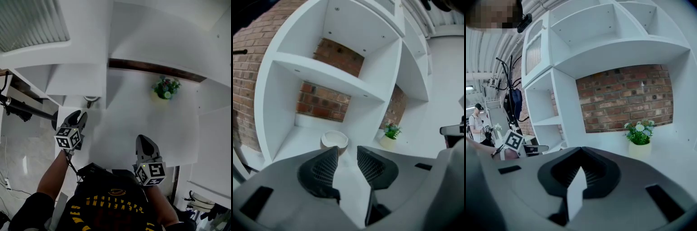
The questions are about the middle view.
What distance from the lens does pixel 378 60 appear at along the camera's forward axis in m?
0.209

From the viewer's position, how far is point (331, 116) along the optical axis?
461 millimetres

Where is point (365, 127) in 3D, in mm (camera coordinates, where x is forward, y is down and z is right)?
(217, 41, 55)

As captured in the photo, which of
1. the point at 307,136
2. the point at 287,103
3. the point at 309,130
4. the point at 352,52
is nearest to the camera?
the point at 287,103

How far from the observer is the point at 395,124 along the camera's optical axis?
833 millimetres

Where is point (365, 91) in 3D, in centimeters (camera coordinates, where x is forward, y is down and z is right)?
(13.8, -5.2, 3.7)

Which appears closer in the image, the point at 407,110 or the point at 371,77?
the point at 371,77

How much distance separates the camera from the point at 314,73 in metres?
0.110

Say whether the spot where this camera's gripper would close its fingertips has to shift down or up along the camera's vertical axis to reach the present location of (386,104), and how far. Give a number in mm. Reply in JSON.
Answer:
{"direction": "up", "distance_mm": 81}

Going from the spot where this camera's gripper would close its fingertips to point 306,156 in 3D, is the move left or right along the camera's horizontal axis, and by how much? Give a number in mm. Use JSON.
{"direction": "left", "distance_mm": 54}

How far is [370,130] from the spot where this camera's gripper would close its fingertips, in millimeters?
101

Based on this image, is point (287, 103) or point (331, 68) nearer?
point (331, 68)

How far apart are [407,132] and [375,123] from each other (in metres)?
0.730

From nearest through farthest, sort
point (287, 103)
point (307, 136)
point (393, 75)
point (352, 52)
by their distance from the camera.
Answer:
1. point (393, 75)
2. point (287, 103)
3. point (307, 136)
4. point (352, 52)

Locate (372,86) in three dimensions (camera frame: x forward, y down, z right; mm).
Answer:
(226, -107, 85)

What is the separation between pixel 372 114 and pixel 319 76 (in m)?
0.176

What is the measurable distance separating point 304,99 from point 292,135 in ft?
0.733

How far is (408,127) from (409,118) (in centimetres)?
10.7

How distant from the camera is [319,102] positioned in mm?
401

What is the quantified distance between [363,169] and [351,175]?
0.482 ft

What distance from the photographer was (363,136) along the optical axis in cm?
21.5

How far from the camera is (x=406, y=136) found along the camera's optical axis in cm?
59.8

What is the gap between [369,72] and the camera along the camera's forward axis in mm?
252

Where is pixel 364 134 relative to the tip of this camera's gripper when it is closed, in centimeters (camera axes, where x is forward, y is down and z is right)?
(10.5, 1.0, 4.3)

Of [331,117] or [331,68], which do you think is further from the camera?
[331,117]

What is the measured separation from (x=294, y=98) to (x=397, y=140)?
0.993 m

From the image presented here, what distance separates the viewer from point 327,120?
37.3cm
